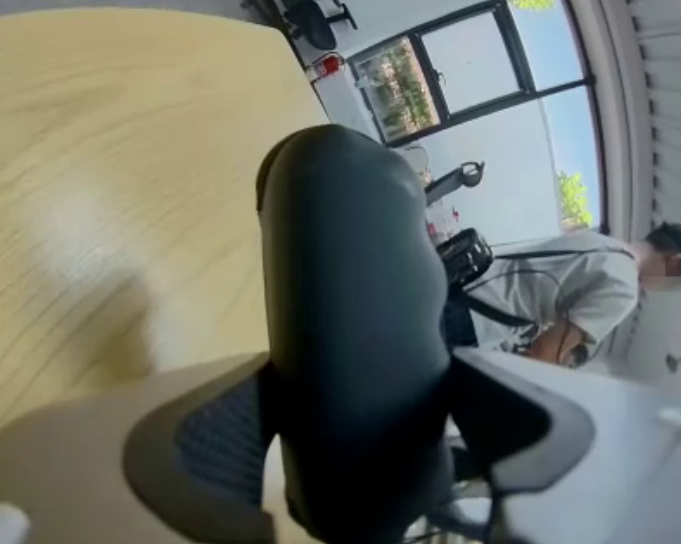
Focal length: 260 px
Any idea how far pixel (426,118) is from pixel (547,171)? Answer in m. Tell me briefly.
Between pixel (426,118) and pixel (547,171), the distance is 1.27m.
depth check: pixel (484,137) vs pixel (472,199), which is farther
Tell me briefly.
Of pixel (484,137) and pixel (472,199), the one farther from the camera is pixel (472,199).
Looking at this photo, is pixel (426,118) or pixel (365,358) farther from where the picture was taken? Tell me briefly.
For pixel (426,118) versus pixel (365,358), the deeper object is pixel (426,118).
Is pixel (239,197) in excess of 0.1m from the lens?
yes
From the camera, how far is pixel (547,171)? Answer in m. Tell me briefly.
Along the camera's viewing axis, pixel (547,171) is 1.88m out.
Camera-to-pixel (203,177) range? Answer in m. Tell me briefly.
Pixel (203,177) appears at a camera distance of 0.18m.
